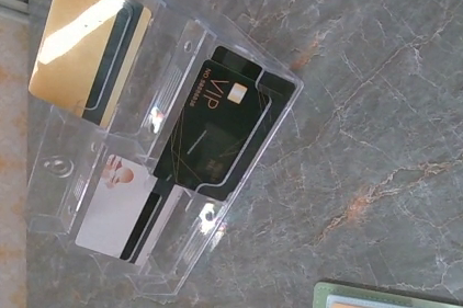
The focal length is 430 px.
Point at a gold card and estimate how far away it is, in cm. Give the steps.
Location: (97, 25)
Endpoints: (46, 30), (131, 63)
Size in the image = √((131 − 46)² + (63 − 30)²) = 91 px
True size ≈ 5.5 cm
Depth = focal length × true size ÷ size in the image = 430 × 5.5 ÷ 91 = 26.0 cm
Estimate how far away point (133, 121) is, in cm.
28.5
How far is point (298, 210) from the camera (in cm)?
26.4
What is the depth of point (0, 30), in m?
0.671
